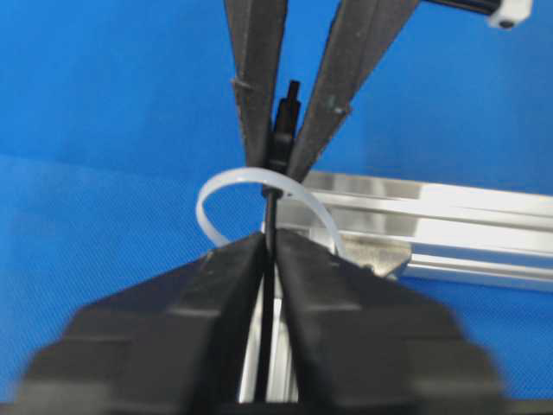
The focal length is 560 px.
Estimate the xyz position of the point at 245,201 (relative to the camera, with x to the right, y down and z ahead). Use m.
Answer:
(-0.012, -0.006, 0.246)

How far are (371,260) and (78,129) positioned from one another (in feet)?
0.511

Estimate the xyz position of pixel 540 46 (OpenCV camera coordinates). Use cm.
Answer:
(14.8, -9.4, 31.0)

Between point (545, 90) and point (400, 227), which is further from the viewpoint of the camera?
point (545, 90)

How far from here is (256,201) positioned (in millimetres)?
246

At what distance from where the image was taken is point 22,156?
0.852ft

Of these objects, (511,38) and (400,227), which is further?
(511,38)

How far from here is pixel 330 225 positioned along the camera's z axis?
167mm

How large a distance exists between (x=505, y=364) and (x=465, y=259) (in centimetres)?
4.1

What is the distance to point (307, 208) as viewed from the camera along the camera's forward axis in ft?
0.689

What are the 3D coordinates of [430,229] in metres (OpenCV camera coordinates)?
(0.059, 0.005, 0.209)

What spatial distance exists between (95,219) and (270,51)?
5.26 inches

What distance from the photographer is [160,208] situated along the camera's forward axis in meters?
0.244

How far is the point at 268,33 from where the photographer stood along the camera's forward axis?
0.445 ft

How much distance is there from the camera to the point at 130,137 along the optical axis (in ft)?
0.876

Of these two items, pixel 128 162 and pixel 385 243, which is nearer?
pixel 385 243

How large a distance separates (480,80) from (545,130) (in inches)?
1.68

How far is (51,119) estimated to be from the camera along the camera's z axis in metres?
0.273

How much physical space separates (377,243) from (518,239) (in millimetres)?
52

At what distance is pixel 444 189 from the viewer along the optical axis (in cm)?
21.8
